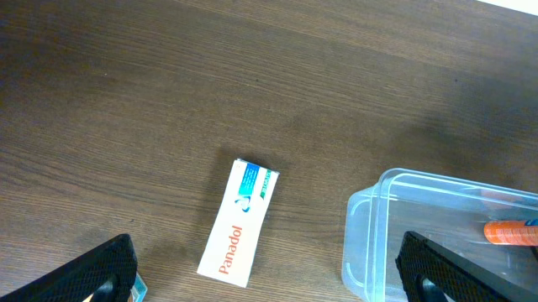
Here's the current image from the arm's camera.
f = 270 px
If a hand at the photo's centre reaches for the container at (x=438, y=205), does it go right or left? Return JSON.
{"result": "right"}
When listing objects in order starting from the image's left edge, does the orange bottle at (x=516, y=233) come after or before the gripper? Return JSON.
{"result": "after"}
